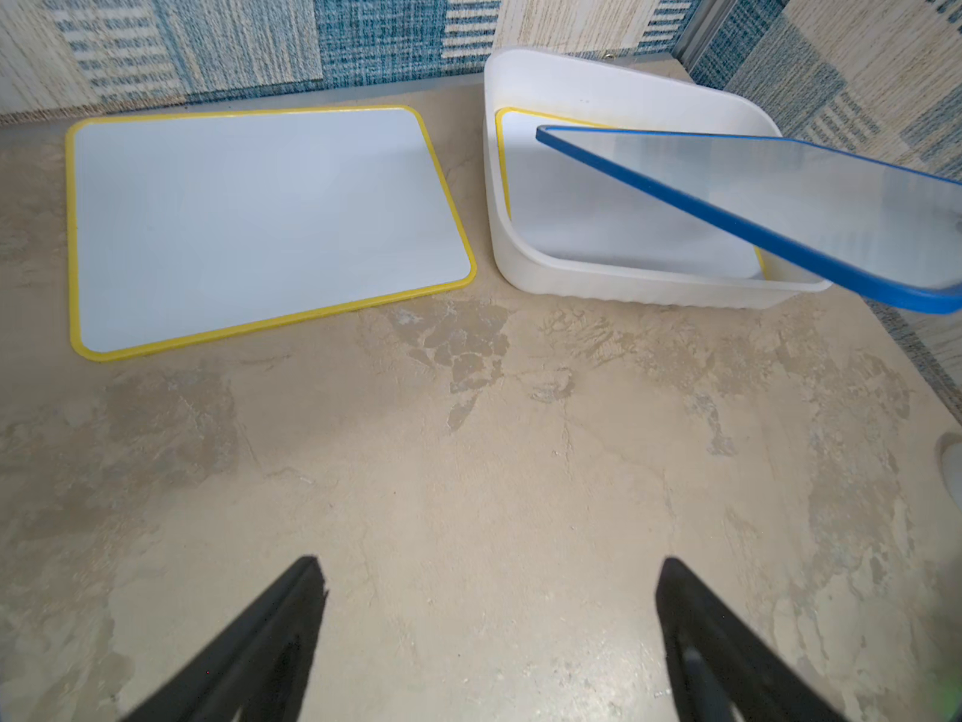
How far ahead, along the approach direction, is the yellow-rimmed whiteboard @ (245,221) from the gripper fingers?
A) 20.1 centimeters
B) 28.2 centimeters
B)

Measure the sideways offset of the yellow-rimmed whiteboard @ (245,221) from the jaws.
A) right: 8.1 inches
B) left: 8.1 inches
B)

